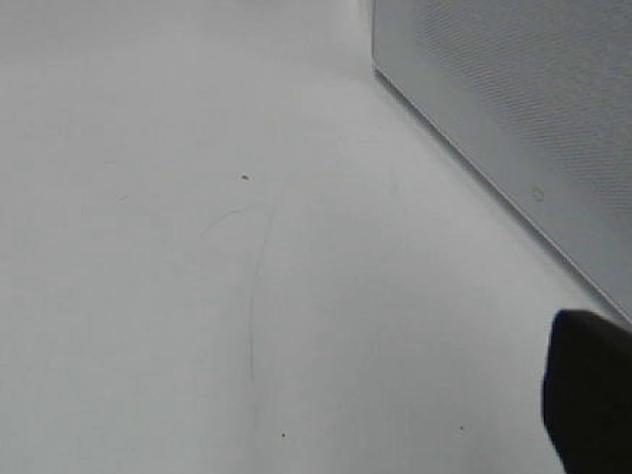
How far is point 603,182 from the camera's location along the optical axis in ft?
1.197

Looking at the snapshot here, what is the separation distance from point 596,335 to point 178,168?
1.367 ft

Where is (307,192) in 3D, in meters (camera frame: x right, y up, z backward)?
(-0.006, 0.030, -0.478)

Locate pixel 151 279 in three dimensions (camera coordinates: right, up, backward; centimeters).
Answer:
(-10.3, -2.7, -44.2)

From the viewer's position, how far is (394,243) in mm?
449

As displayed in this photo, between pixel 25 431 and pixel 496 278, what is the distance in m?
0.280

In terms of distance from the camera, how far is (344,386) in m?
0.393

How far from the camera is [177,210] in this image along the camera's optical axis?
1.558ft

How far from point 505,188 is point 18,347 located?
30.9 centimetres

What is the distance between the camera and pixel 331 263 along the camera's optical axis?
0.442 meters

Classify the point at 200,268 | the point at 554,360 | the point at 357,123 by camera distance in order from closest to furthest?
1. the point at 554,360
2. the point at 200,268
3. the point at 357,123

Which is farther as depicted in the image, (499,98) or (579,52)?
(499,98)

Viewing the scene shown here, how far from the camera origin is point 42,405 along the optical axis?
0.395m

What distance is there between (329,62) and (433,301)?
0.745 ft

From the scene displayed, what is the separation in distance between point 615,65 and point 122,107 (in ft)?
1.167

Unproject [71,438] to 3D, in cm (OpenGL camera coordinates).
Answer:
(-13.2, -10.9, -38.2)

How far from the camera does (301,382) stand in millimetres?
396

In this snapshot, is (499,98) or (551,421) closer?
(551,421)

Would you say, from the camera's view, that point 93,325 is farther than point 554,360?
Yes

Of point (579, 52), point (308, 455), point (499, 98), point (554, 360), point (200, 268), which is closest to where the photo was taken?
point (554, 360)

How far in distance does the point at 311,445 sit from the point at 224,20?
376mm

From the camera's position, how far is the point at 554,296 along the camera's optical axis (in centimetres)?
42.0

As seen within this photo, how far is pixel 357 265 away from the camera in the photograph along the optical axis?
0.441m
